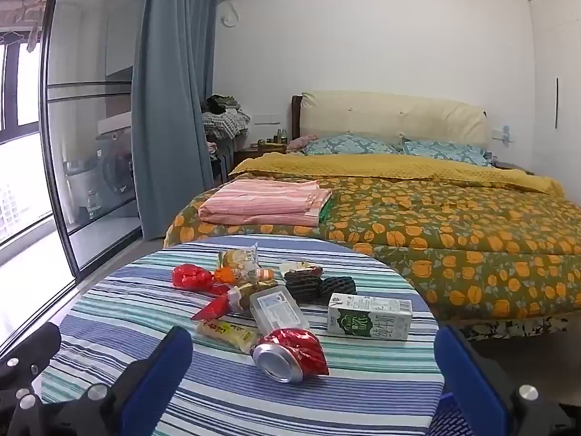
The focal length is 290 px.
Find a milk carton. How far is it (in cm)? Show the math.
Position in the image: (369, 315)
Endpoints: (327, 314), (411, 321)
Size in the image = √((411 - 327)² + (321 - 314)²) = 84 px
True size ≈ 12.0 cm
Distance = focal length × true size / size in the image = 290 × 12.0 / 84 = 41.4 cm
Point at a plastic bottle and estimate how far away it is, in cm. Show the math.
Position in the image: (229, 275)
Endpoints: (214, 275), (274, 273)
Size in the image = √((274 - 214)² + (275 - 273)²) = 60 px
True size ≈ 10.5 cm
Distance = focal length × true size / size in the image = 290 × 10.5 / 60 = 50.8 cm
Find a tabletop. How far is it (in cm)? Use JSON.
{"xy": [227, 433], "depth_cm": 26.0}
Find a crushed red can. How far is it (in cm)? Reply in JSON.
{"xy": [291, 354], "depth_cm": 30.9}
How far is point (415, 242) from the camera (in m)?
0.71
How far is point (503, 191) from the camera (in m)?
1.16
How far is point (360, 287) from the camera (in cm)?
53.1
